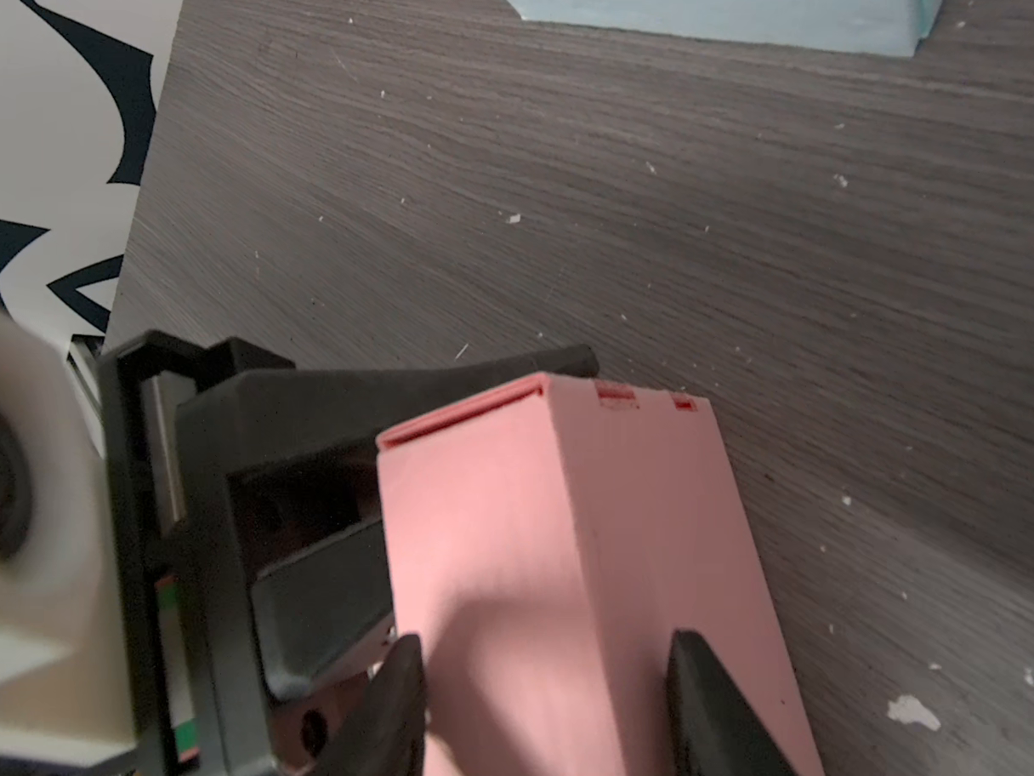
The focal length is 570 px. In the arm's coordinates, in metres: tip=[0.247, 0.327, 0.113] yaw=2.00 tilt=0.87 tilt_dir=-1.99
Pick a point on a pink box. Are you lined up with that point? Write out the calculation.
Pink box: at (567, 533)
Where the gripper would land if lowered vertically: (543, 661)
Error right in the picture ≈ 0.007 m
Error up in the picture ≈ 0.021 m
Picture right, in the arm's axes = (cos(yaw), sin(yaw)) = (cos(2.00), sin(2.00)) = (-0.416, 0.909)
Picture up, in the arm's axes = (-sin(yaw), cos(yaw)) = (-0.909, -0.416)
Move = error right · picture right + error up · picture up = 0.007 · (-0.416, 0.909) + 0.021 · (-0.909, -0.416) = (-0.022, -0.002) m
Goal = tip + move = (0.247, 0.327) + (-0.022, -0.002) = (0.225, 0.325) m
Distance to move = √((-0.022)² + (-0.002)²) = 0.022 m
Lined up (within 0.02 m)? 0.022 ≥ 0.02, so no
